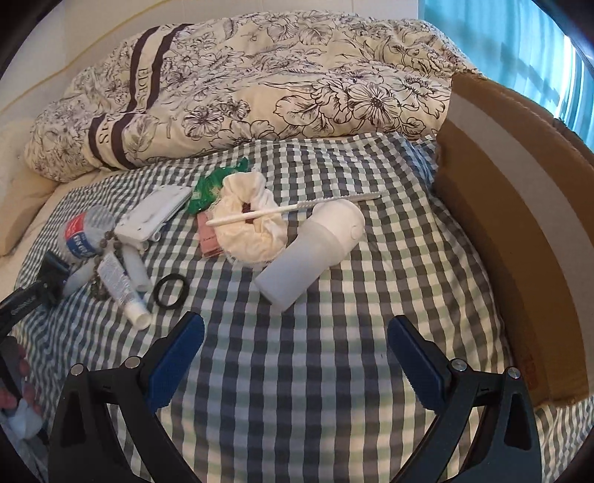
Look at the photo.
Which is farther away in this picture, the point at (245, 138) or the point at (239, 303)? point at (245, 138)
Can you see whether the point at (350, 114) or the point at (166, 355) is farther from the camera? point at (350, 114)
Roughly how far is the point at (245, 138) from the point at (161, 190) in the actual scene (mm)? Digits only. 147
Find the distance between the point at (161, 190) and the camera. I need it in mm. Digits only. 261
